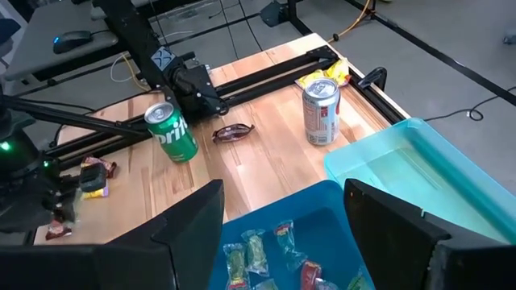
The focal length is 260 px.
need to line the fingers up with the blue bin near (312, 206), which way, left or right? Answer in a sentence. Relative to my fingers, the blue bin near (312, 206) is on my right.
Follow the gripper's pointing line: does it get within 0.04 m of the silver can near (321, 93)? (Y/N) N.
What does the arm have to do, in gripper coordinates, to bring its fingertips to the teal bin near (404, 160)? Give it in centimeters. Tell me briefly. You'd move 24.1 cm right, 13.4 cm down and 33.1 cm forward.
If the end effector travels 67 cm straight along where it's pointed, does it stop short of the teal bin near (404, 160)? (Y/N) N.
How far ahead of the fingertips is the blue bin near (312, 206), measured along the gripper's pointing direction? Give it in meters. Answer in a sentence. Looking down the gripper's axis, the fingertips are behind the blue bin near (312, 206) by 0.267 m.
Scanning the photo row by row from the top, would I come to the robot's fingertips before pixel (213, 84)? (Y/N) N.
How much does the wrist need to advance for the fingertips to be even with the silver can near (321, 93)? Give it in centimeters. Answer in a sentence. The forward distance from the fingertips along the gripper's pointing direction to the silver can near (321, 93) is 34.2 cm.
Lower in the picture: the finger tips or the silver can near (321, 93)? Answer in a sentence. The finger tips are lower in the picture.
